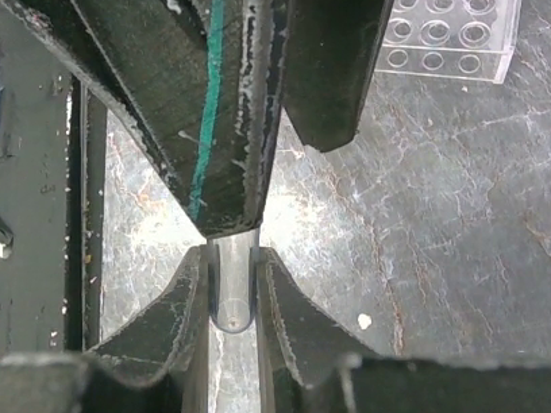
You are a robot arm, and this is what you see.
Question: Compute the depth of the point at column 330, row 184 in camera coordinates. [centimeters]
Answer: around 29.3cm

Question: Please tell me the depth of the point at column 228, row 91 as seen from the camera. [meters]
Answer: around 0.079m

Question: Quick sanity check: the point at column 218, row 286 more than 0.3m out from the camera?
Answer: no

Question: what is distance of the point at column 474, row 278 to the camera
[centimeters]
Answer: around 26.4cm

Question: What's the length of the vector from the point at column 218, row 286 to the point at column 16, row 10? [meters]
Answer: around 0.074m

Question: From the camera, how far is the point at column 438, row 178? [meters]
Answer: around 0.281m

